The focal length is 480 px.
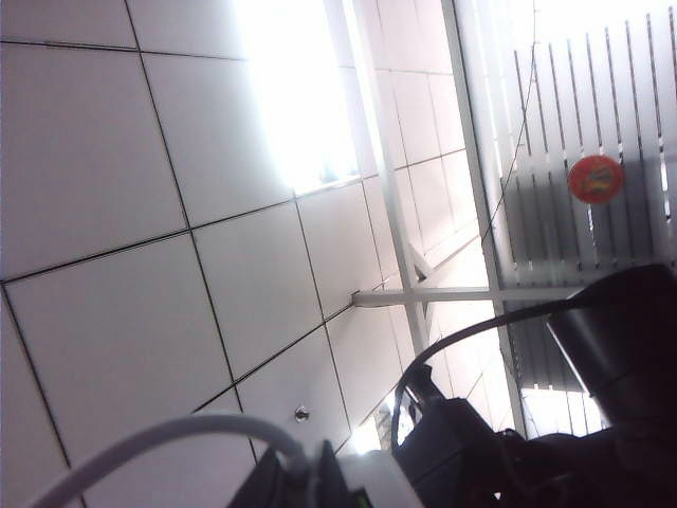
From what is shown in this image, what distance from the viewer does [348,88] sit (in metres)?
2.358

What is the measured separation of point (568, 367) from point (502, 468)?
189.8cm

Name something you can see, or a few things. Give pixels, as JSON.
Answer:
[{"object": "Type-C charging cable", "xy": [160, 438]}]

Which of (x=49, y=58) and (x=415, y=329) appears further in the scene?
(x=415, y=329)

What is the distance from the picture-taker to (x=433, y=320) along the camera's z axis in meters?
2.299

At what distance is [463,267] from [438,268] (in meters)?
0.265

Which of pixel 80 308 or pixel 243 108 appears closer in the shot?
pixel 80 308

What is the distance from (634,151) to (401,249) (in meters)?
0.928

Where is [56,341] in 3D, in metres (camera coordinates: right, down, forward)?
(-0.739, 0.218, 1.226)

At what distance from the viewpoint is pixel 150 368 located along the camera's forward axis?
142.5 centimetres

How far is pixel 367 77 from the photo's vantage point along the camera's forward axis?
2057mm

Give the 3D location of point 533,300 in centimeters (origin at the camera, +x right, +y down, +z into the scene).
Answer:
(70.7, 17.0, 183.4)

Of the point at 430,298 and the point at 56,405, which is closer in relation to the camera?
the point at 56,405

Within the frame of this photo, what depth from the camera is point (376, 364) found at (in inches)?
92.65

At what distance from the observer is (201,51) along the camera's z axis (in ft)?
5.465

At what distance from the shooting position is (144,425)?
4.579ft

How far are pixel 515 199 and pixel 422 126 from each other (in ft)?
4.220

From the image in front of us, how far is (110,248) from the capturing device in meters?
1.357
